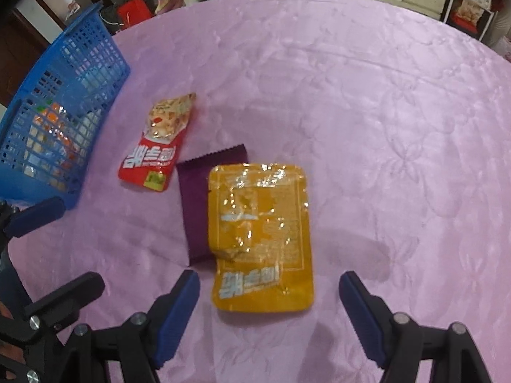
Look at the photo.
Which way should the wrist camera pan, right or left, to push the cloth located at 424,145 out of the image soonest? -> Left
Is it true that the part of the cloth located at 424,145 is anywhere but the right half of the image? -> No
